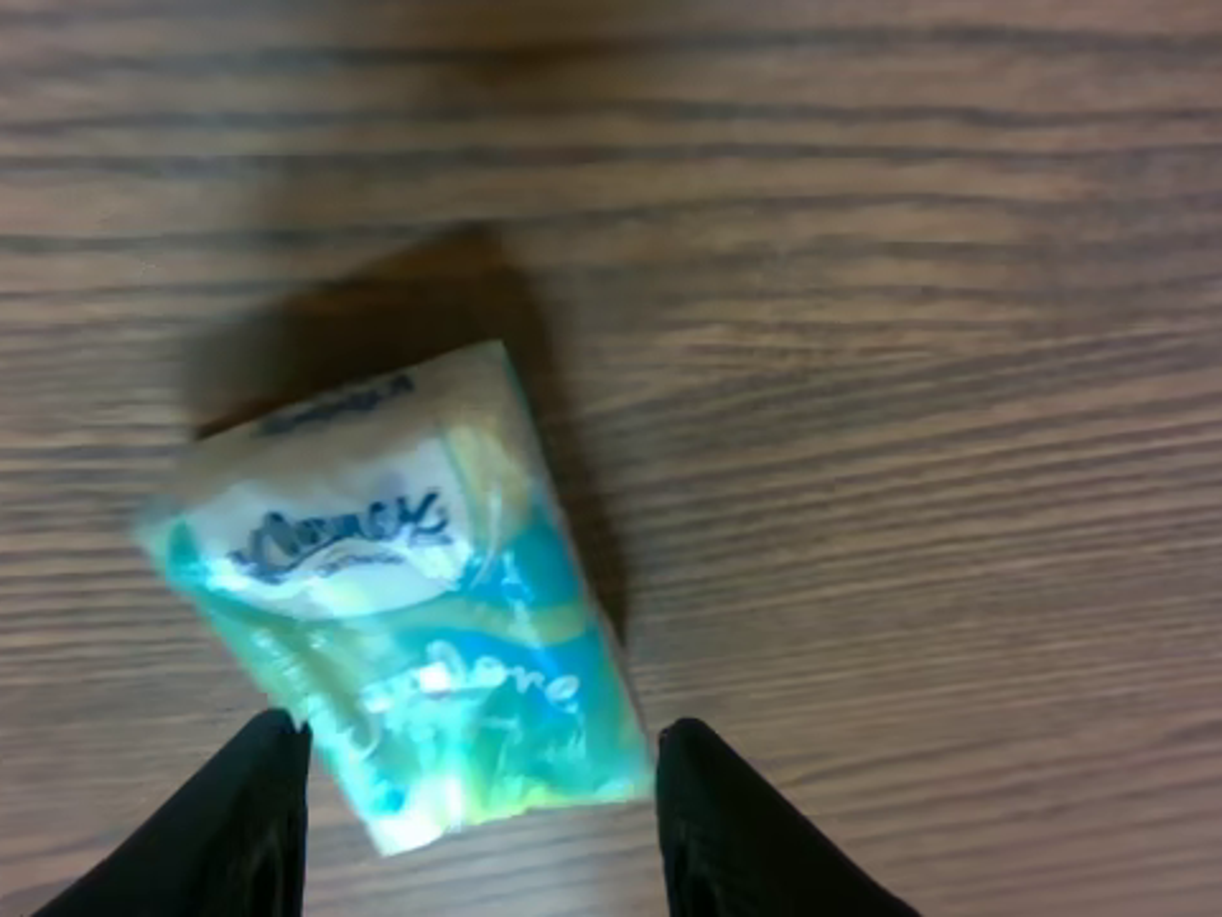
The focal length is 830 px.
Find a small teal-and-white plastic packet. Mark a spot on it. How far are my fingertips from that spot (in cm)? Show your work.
Where the fingertips would meet: pixel (502, 757), depth ≈ 9.5 cm
Small teal-and-white plastic packet: pixel (413, 599), depth ≈ 10.9 cm
Forward = object depth - fingertip depth = 10.9 - 9.5 = 1.4 cm
Right of the fingertips ≈ -1.2 cm
Down from the fingertips ≈ -1.6 cm
Straight-line distance = sqrt(forward^2 + right^2 + down^2) = sqrt(1.4^2 + (-1.2)^2 + (-1.6)^2) = 2.4 cm
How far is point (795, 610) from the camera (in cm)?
15.0
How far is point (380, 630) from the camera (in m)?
0.112
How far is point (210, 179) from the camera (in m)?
0.108
